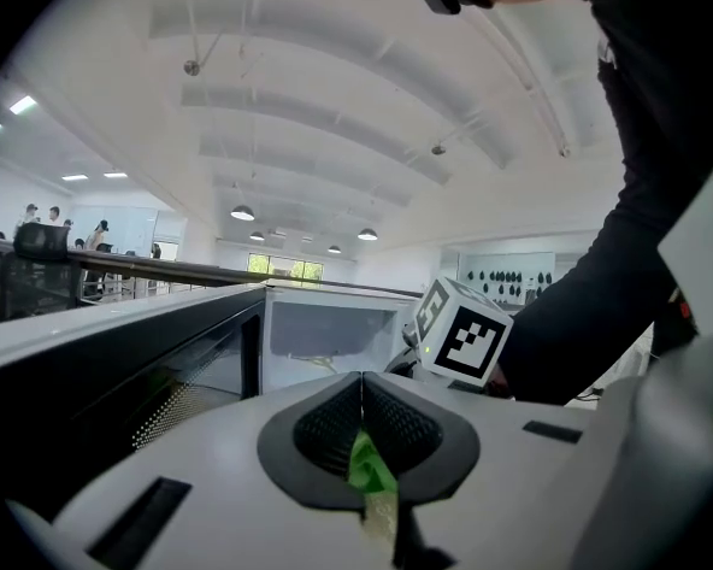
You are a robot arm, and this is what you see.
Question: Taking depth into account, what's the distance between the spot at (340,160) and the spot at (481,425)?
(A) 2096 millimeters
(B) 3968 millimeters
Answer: B

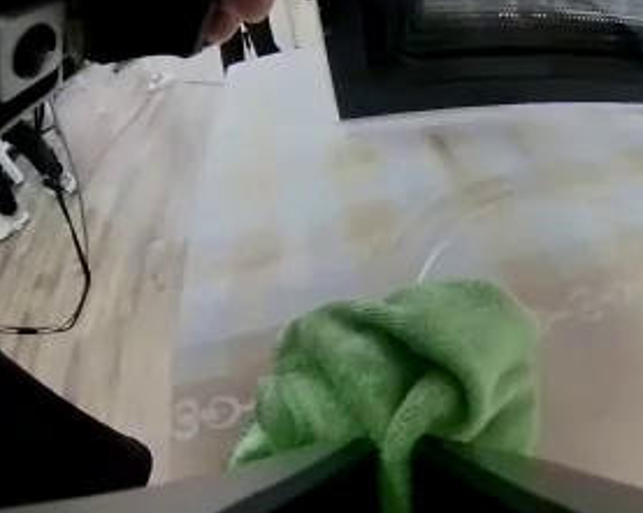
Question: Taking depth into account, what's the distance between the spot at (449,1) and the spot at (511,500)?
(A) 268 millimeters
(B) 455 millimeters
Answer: A

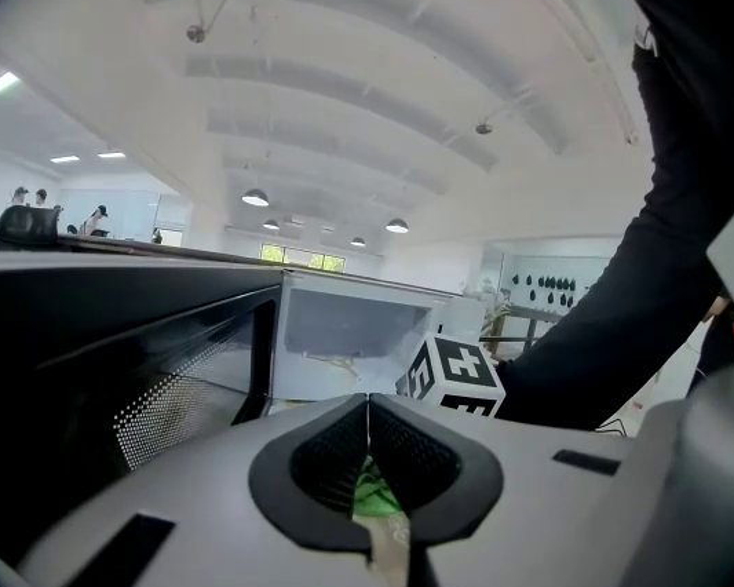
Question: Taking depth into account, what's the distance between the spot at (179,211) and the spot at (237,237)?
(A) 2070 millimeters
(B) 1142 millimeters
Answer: A

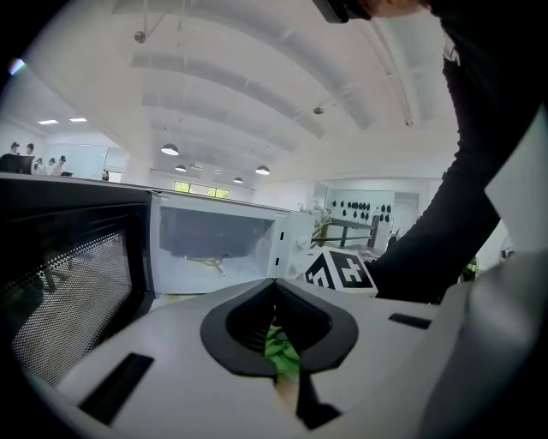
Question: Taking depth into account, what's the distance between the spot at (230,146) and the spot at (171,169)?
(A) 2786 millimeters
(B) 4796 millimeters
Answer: A

